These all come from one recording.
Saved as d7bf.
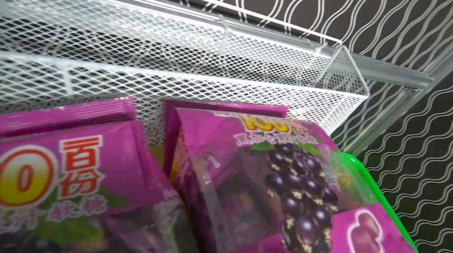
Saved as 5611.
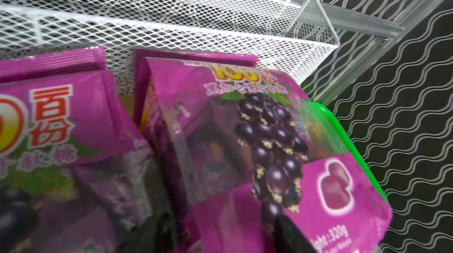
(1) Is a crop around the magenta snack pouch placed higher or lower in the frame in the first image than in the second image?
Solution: lower
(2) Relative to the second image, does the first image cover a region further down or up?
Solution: up
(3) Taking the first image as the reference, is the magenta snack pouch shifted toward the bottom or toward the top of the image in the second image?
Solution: toward the top
